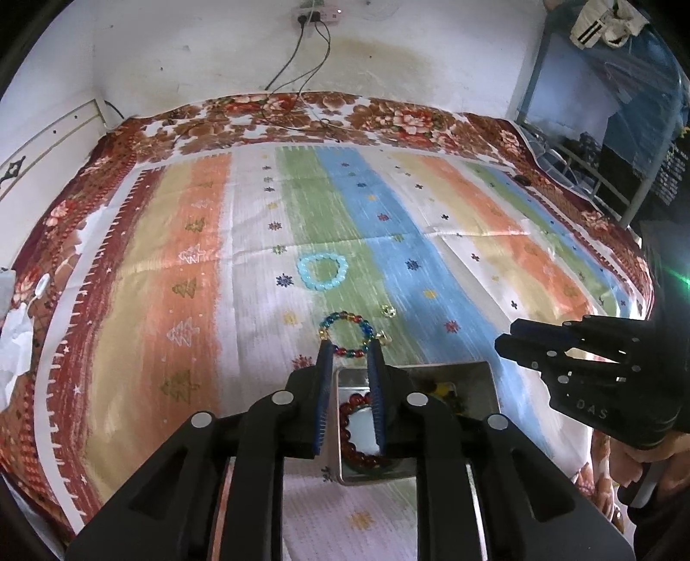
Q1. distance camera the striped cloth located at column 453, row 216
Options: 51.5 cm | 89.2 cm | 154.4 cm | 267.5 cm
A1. 51.5 cm

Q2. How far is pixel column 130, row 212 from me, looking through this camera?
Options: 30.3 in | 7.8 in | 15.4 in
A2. 15.4 in

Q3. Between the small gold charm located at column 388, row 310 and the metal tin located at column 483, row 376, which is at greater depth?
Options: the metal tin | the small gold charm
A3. the small gold charm

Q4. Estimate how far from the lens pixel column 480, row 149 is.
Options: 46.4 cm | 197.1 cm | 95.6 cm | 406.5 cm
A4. 95.6 cm

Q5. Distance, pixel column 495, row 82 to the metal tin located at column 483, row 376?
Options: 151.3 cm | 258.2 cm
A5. 151.3 cm

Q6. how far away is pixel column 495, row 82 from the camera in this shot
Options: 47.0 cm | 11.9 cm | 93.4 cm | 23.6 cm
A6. 93.4 cm

